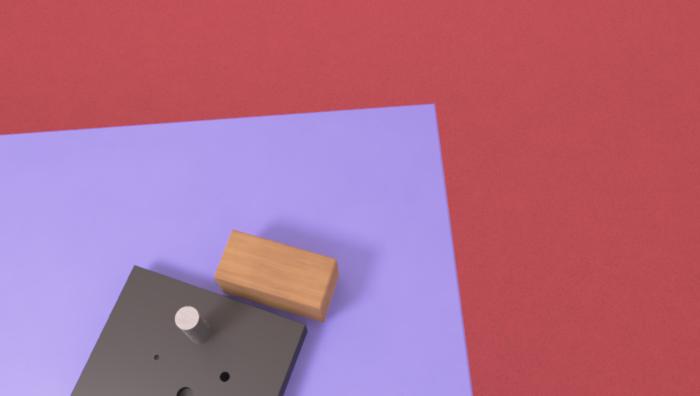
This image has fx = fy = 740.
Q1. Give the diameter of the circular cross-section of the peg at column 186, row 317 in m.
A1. 0.021

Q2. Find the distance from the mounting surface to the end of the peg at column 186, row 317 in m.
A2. 0.059

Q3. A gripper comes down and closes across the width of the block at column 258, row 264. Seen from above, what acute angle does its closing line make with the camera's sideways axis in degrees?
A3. 69

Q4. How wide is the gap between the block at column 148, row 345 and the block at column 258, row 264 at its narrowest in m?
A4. 0.009

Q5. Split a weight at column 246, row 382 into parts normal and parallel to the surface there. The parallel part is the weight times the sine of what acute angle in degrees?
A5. 0

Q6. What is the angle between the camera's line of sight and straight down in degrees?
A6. 23

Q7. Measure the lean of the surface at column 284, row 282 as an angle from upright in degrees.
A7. 90

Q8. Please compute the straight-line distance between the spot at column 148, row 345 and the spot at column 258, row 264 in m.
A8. 0.131

